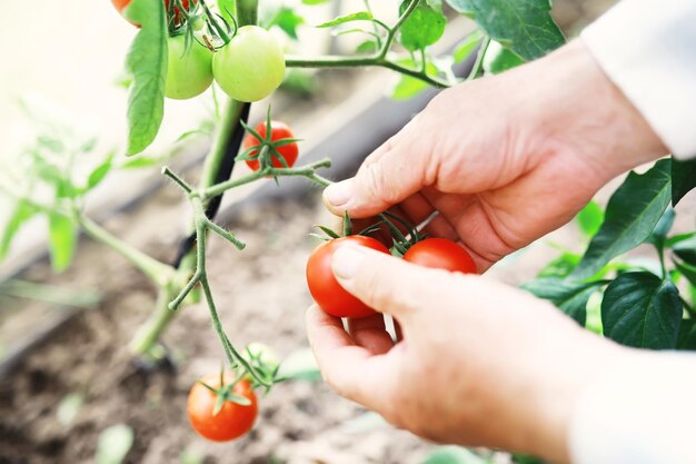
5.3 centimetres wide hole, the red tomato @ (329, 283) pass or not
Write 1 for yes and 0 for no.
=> 1
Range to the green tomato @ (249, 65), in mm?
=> 453
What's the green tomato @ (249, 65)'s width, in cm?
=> 3.4
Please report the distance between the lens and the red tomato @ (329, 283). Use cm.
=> 48.9
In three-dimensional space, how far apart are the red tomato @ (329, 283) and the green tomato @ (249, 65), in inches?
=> 4.5
